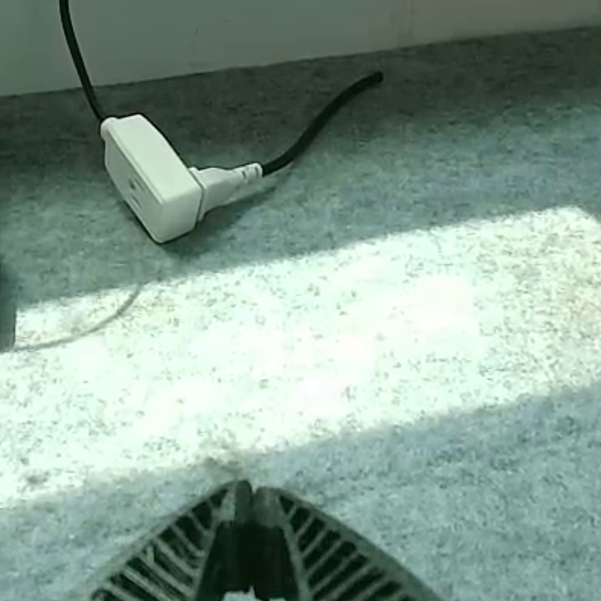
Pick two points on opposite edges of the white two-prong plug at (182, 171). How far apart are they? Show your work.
Real size ≈ 5.0 cm
Endpoints: (140, 115), (211, 209)
Size in the image = √((211 - 140)² + (209 - 115)²) = 118 px
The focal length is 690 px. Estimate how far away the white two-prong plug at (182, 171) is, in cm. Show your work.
Distance from the camera = focal length · real size / size in the image = 690 · 5.0 / 118 = 29.2 cm
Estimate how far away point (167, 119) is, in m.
0.375
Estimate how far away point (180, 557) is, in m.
0.109
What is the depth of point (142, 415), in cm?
23.9
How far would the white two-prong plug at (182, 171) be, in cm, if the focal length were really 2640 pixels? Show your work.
Distance from the camera = focal length · real size / size in the image = 2640 · 5.0 / 118 = 111.9 cm
